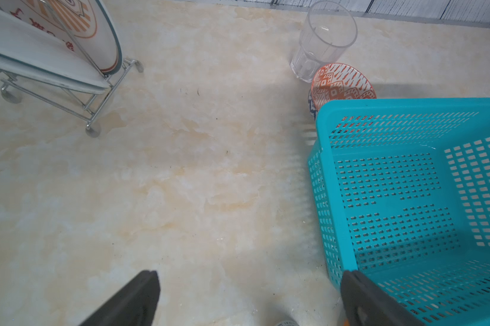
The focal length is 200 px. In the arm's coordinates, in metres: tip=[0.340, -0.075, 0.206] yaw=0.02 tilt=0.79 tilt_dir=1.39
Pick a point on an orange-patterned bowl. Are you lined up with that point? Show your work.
Orange-patterned bowl: at (339, 82)
Where the gripper would land if lowered straight down: (215, 243)
Gap right in the picture ~ 0.194 m
Gap up in the picture ~ 0.238 m
Picture right, in the arm's axes = (cos(yaw), sin(yaw)) = (cos(0.02), sin(0.02)) = (1.000, 0.020)
Picture up, in the arm's axes = (-sin(yaw), cos(yaw)) = (-0.020, 1.000)
Move = gap right * picture right + gap up * picture up = 0.194 * (1.000, 0.020) + 0.238 * (-0.020, 1.000) = (0.189, 0.242) m
New position = tip + move = (0.340, -0.075) + (0.189, 0.242) = (0.529, 0.167) m
Length of the move = sqrt(0.189**2 + 0.242**2) = 0.307 m
Lined up (within 0.02 m)? 0.307 >= 0.02, so no
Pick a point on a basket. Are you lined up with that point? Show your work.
Basket: at (416, 166)
Where the gripper would land if lowered straight down: (215, 243)
Gap right in the picture ~ 0.362 m
Gap up in the picture ~ 0.119 m
Picture right, in the arm's axes = (cos(yaw), sin(yaw)) = (cos(0.02), sin(0.02)) = (1.000, 0.020)
Picture up, in the arm's axes = (-sin(yaw), cos(yaw)) = (-0.020, 1.000)
Move = gap right * picture right + gap up * picture up = 0.362 * (1.000, 0.020) + 0.119 * (-0.020, 1.000) = (0.360, 0.126) m
New position = tip + move = (0.340, -0.075) + (0.360, 0.126) = (0.700, 0.051) m
Length of the move = sqrt(0.360**2 + 0.126**2) = 0.381 m
Lined up (within 0.02 m)? 0.381 >= 0.02, so no
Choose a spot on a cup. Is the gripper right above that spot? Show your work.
Cup: at (323, 53)
Where the gripper would land if lowered straight down: (215, 243)
Gap right in the picture ~ 0.149 m
Gap up in the picture ~ 0.258 m
Picture right, in the arm's axes = (cos(yaw), sin(yaw)) = (cos(0.02), sin(0.02)) = (1.000, 0.020)
Picture up, in the arm's axes = (-sin(yaw), cos(yaw)) = (-0.020, 1.000)
Move = gap right * picture right + gap up * picture up = 0.149 * (1.000, 0.020) + 0.258 * (-0.020, 1.000) = (0.144, 0.261) m
New position = tip + move = (0.340, -0.075) + (0.144, 0.261) = (0.484, 0.186) m
Length of the move = sqrt(0.144**2 + 0.261**2) = 0.298 m
Lined up (within 0.02 m)? 0.298 >= 0.02, so no
